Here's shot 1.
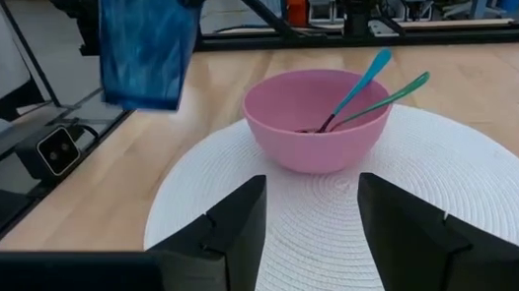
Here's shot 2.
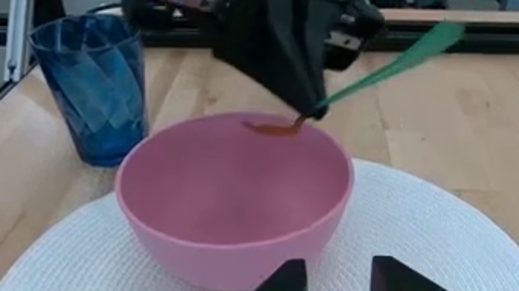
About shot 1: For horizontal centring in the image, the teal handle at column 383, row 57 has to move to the left.
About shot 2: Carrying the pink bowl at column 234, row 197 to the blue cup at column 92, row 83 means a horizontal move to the left in the frame.
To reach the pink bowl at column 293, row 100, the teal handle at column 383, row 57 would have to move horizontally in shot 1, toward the left.
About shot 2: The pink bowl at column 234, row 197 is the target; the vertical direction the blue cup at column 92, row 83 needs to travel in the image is down.
